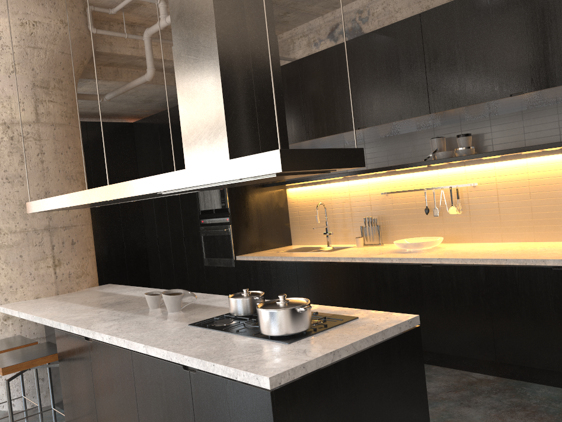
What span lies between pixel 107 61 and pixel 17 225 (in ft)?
7.20

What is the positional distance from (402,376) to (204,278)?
16.0 ft

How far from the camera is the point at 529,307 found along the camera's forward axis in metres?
3.94

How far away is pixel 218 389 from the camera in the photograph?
217 centimetres

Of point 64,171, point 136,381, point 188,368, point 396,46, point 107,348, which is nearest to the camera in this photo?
point 188,368

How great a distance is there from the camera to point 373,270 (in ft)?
16.4

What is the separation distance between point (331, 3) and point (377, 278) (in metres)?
3.27

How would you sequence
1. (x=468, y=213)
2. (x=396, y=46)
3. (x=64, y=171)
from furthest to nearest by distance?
(x=468, y=213)
(x=64, y=171)
(x=396, y=46)

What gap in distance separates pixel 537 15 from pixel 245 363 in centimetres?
322

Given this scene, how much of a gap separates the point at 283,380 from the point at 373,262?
3154 millimetres

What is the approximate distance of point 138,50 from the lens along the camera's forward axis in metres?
5.76

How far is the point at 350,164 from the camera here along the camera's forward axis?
93.6 inches

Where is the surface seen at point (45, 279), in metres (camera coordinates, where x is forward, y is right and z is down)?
(4.70, -2.09, 0.61)

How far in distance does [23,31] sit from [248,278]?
3512mm

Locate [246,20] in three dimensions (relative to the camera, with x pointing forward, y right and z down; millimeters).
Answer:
(2567, -169, -930)

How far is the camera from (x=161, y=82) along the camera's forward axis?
256 inches

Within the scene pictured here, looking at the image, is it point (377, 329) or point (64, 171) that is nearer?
point (377, 329)

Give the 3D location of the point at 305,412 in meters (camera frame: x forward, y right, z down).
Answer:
(2.04, 0.09, 0.78)

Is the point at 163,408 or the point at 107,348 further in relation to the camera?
the point at 107,348

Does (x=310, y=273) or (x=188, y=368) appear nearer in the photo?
(x=188, y=368)

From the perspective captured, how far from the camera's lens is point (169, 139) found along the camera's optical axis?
7.40 m

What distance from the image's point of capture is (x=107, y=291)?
4.68 m

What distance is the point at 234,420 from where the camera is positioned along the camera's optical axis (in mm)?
2108
